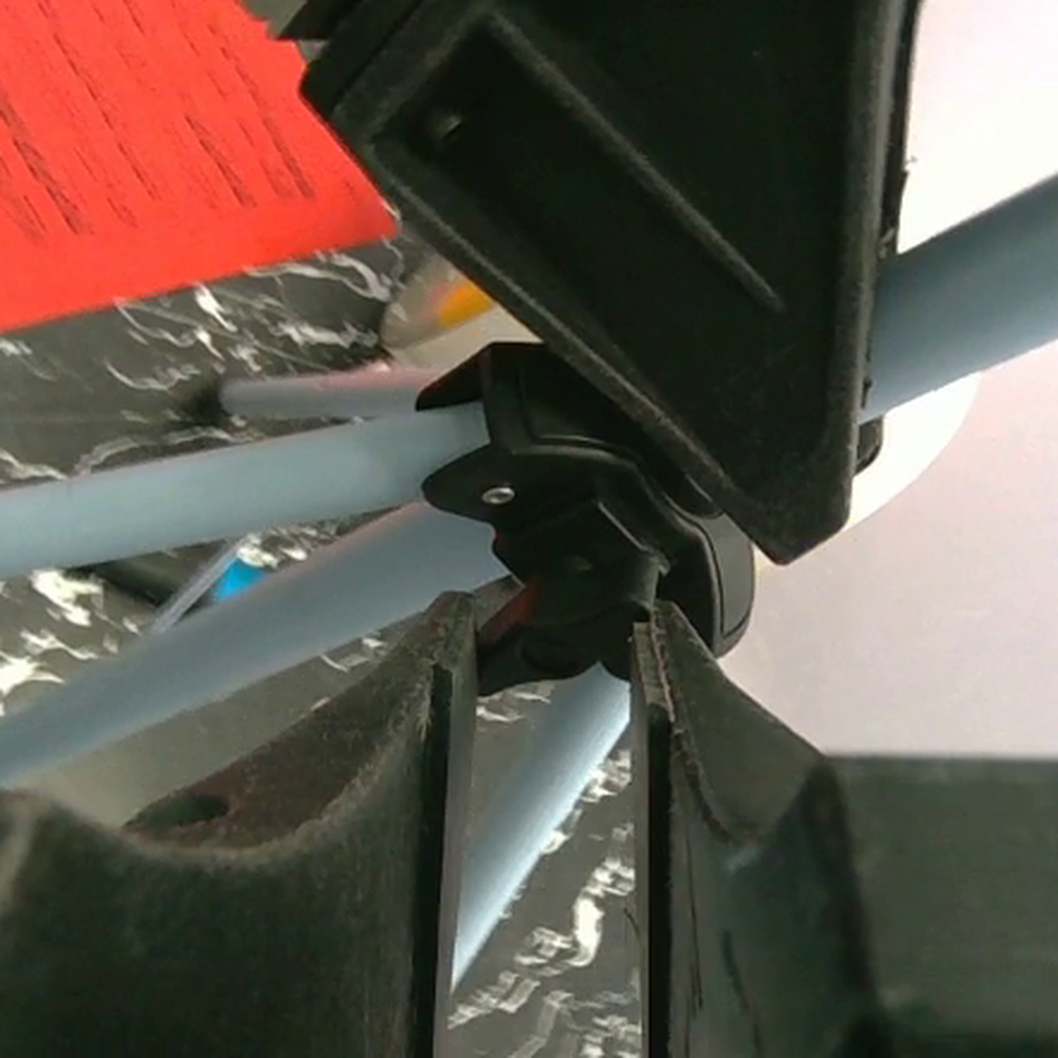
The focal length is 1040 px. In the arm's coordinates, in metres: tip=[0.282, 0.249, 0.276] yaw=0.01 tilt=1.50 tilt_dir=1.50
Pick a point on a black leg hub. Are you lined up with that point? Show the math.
Black leg hub: pixel (587, 508)
Spot straight below the gripper: (555, 616)
Offset right in the picture ≈ -0.008 m (measured parallel to the ground, though from here the point appears right of the landing spot)
Offset up in the picture ≈ 0.009 m
Picture right, in the arm's axes = (cos(yaw), sin(yaw)) = (cos(0.01), sin(0.01)) = (1.000, 0.010)
Picture up, in the arm's axes = (-sin(yaw), cos(yaw)) = (-0.010, 1.000)
Move = offset right × picture right + offset up × picture up = -0.008 × (1.000, 0.010) + 0.009 × (-0.010, 1.000) = (-0.008, 0.009) m
New position = tip + move = (0.282, 0.249) + (-0.008, 0.009) = (0.274, 0.258) m
Distance to move = √((-0.008)² + 0.009²) = 0.012 m
Lined up (within 0.02 m)? 0.012 < 0.02, so yes
